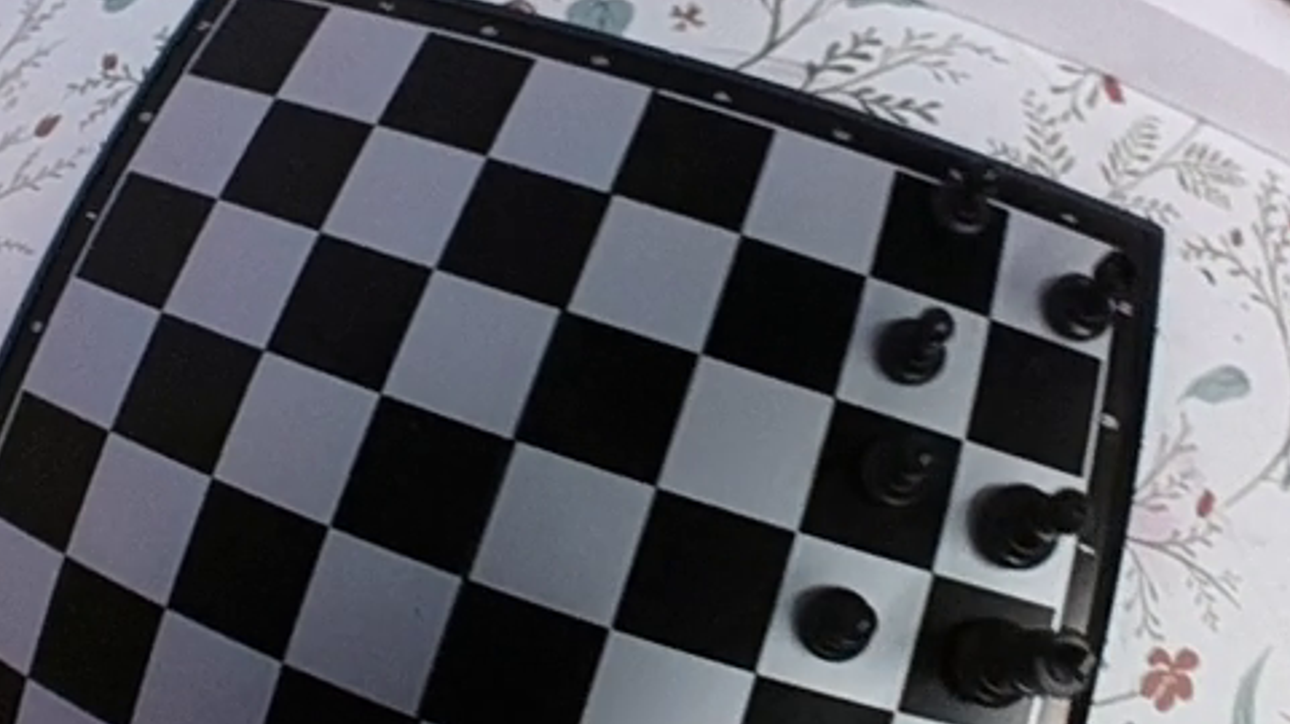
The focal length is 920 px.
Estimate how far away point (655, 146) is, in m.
0.22
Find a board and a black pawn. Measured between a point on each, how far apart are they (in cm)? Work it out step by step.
Board: pixel (403, 497), depth ≈ 18.6 cm
Black pawn: pixel (838, 623), depth ≈ 18.5 cm
Difference across the image ≈ 9.6 cm
Depth difference = 18.6 - 18.5 = 0.1 cm
Straight-line distance = sqrt(difference across the image^2 + depth difference^2) = sqrt(9.6^2 + 0.1^2) = 9.6 cm
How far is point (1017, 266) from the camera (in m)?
0.22
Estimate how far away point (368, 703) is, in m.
0.17
